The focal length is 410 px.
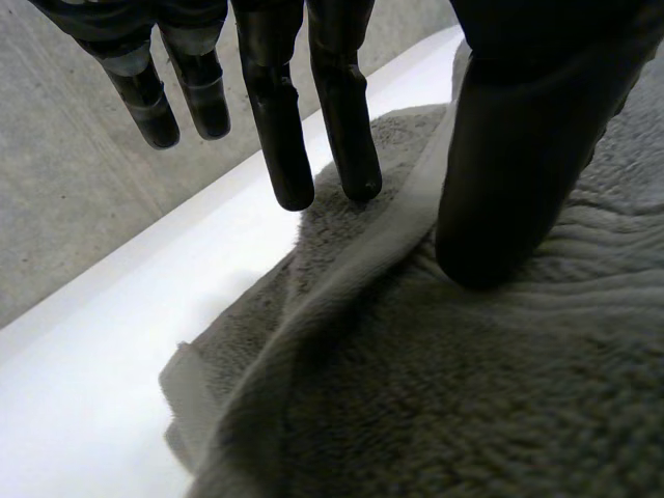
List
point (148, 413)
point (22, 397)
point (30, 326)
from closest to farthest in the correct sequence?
point (148, 413)
point (22, 397)
point (30, 326)

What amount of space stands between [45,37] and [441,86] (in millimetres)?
495

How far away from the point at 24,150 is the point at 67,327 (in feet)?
0.75

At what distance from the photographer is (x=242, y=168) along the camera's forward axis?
1.956 feet

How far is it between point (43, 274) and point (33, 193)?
9.8 centimetres

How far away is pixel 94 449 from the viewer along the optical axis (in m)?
0.24

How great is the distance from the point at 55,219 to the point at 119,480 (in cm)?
39.4

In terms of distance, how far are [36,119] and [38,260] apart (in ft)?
0.55

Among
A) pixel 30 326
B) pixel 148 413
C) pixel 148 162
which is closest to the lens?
pixel 148 413

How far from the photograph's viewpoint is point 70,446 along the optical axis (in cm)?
25.1

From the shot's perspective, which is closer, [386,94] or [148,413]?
[148,413]

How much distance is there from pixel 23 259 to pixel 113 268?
0.11 metres

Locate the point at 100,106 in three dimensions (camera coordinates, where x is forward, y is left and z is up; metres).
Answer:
(0.508, 0.293, 0.184)

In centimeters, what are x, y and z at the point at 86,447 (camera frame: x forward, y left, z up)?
(24.5, 14.9, -11.9)

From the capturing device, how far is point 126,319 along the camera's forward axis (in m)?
0.36

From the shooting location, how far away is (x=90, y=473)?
22.6 centimetres

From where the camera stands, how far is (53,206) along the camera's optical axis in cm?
49.1

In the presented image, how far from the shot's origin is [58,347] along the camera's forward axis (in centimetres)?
36.6

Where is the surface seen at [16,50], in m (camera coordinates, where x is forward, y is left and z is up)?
(0.454, 0.356, 0.227)

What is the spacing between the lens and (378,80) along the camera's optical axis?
0.72 meters

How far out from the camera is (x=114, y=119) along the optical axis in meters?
0.52

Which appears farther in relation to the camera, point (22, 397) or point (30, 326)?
point (30, 326)
